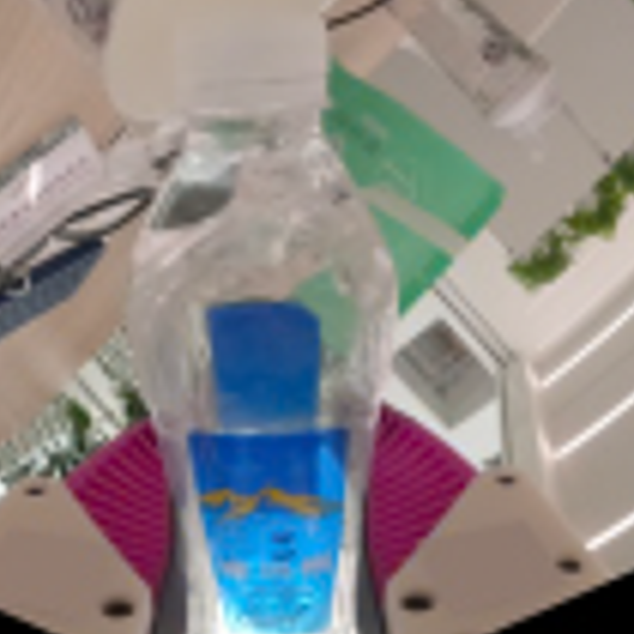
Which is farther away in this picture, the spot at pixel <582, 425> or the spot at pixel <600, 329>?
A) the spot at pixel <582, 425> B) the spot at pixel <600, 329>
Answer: B
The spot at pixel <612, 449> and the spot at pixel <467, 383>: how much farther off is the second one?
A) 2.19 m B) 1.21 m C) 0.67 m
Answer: A
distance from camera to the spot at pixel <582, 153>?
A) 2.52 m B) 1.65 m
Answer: A
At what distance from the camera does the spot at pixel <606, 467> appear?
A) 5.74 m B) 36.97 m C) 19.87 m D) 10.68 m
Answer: A
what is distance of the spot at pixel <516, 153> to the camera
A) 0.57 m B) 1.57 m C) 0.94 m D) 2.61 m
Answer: D
